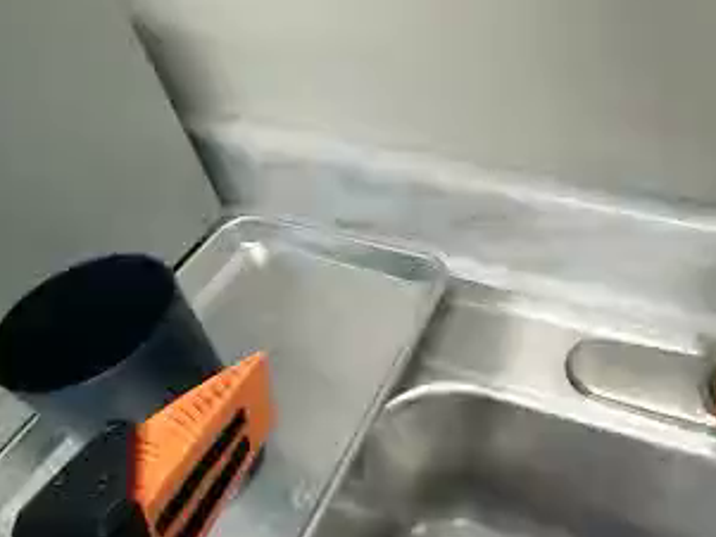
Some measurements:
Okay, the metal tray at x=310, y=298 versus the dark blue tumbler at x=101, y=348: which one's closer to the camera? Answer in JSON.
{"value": "dark blue tumbler"}
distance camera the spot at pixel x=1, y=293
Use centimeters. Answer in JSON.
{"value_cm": 42.9}
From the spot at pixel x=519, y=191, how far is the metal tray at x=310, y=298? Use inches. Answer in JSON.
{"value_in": 8.4}
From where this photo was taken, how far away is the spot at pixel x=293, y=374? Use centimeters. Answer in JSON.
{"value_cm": 48.6}
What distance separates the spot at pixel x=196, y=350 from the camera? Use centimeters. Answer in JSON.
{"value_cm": 34.2}
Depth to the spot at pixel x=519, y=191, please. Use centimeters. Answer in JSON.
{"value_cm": 44.8}
